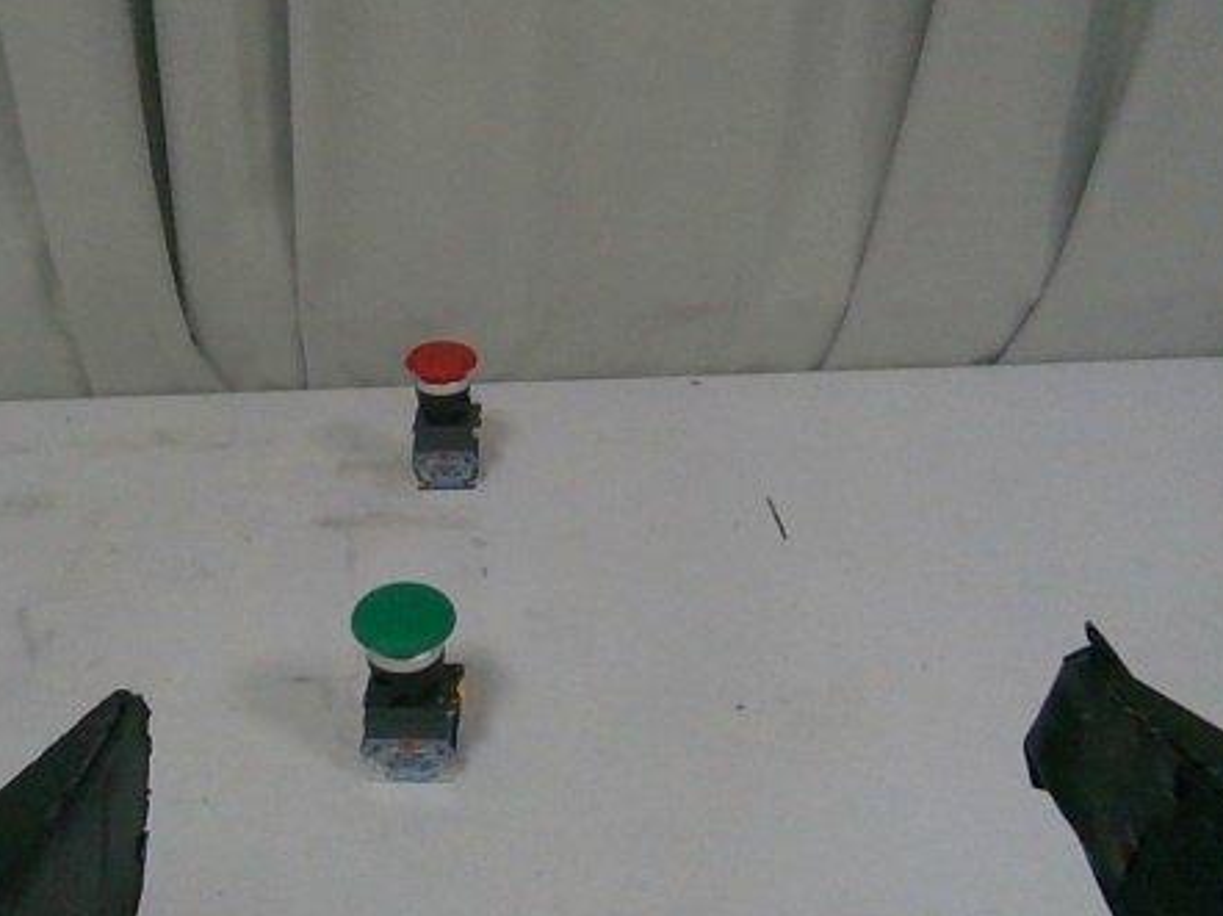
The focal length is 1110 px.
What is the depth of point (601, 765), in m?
0.435
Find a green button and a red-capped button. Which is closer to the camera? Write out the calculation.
Green button: at (405, 621), depth ~ 40.0 cm
Red-capped button: at (438, 363), depth ~ 57.9 cm
Comparison: 40.0 < 57.9
Closer to the camera: green button
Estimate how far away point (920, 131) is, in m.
0.611
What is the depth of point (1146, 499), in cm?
58.2
